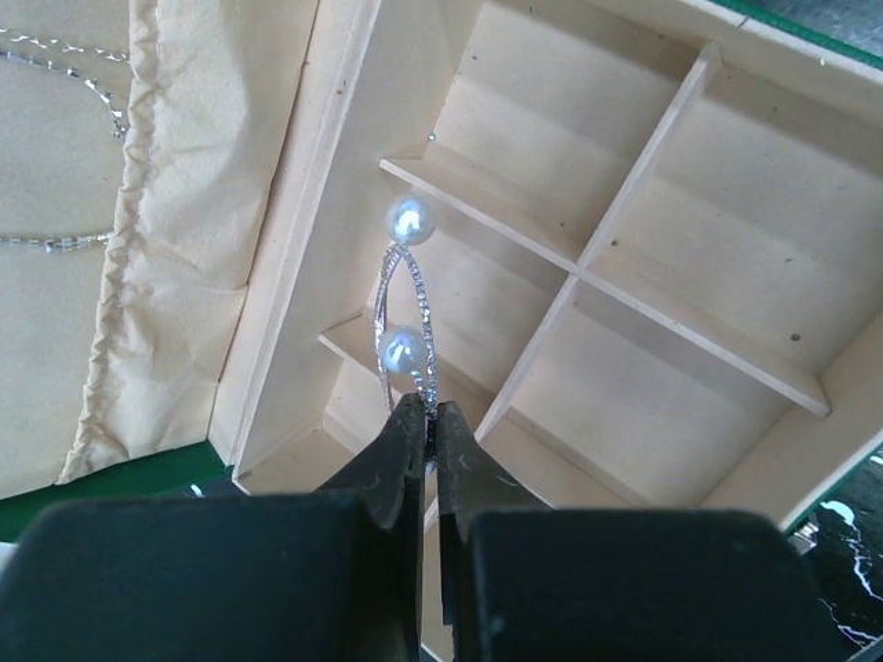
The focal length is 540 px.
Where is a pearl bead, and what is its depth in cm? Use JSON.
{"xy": [409, 217], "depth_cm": 14.7}
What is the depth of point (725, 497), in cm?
18.2
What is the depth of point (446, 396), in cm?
22.5
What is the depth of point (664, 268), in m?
0.184
